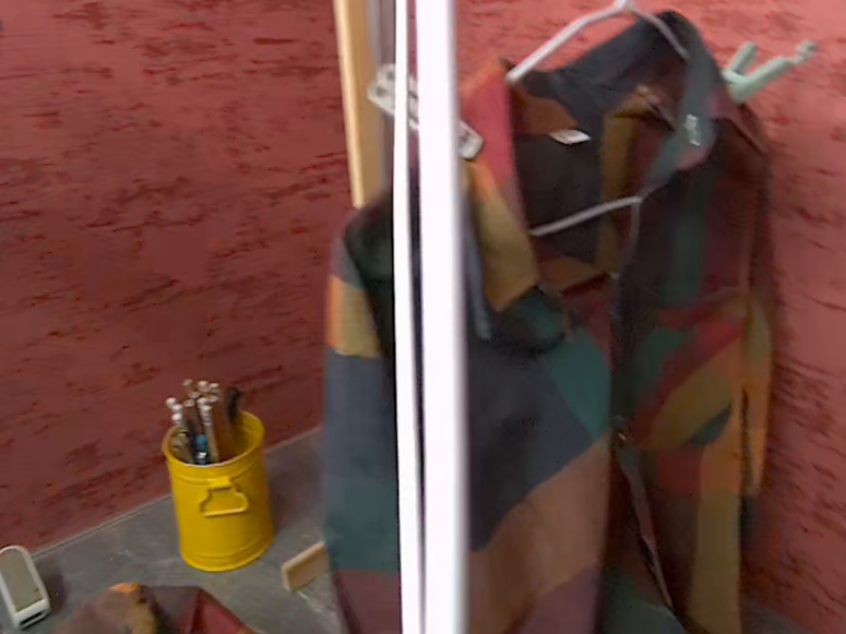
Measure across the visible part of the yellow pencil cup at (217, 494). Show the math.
True size ≈ 8.6 cm
Endpoints: (173, 502), (268, 485)
Size in pixels = sqrt((268 - 173)^2 + (502 - 485)^2) = 97 px
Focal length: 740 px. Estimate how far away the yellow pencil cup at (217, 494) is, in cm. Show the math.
Depth = focal length * true size / size in pixels = 740 * 8.6 / 97 = 65.6 cm
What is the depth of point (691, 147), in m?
0.422
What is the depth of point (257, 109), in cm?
84.7
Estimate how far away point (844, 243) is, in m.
0.548
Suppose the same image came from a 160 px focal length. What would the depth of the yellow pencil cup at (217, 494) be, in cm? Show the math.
Depth = focal length * true size / size in pixels = 160 * 8.6 / 97 = 14.2 cm
